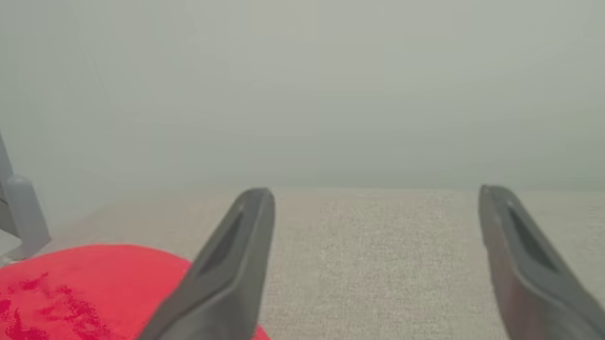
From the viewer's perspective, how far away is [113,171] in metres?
0.84

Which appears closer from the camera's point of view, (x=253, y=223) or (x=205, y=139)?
(x=253, y=223)

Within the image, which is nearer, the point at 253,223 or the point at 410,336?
the point at 253,223

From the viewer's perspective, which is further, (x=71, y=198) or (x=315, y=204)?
(x=71, y=198)

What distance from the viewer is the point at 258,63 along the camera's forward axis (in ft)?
2.36

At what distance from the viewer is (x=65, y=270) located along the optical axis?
33.4 cm

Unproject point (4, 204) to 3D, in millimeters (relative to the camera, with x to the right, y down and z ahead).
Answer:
(-642, 76, 1227)

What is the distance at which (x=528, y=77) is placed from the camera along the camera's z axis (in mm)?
661

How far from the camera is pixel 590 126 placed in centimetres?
67.6

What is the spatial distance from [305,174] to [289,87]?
0.439ft

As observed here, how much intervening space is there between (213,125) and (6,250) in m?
0.63

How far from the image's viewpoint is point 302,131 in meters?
0.75

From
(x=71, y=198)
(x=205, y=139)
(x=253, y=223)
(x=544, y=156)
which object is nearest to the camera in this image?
(x=253, y=223)

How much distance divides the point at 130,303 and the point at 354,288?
0.436ft

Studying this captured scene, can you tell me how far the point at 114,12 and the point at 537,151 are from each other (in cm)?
60.9

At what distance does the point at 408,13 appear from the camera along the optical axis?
2.148ft

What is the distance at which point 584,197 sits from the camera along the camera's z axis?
434 millimetres

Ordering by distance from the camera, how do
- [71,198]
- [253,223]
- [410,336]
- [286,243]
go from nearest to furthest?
[253,223] → [410,336] → [286,243] → [71,198]

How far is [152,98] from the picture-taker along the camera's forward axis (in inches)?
30.34

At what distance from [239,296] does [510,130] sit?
69.1cm

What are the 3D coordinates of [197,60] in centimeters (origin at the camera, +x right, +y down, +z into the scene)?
(-14.0, -14.9, 73.4)

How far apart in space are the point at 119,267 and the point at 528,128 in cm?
57.1

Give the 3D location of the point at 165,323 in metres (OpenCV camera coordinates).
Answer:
(-0.019, 0.022, 0.076)
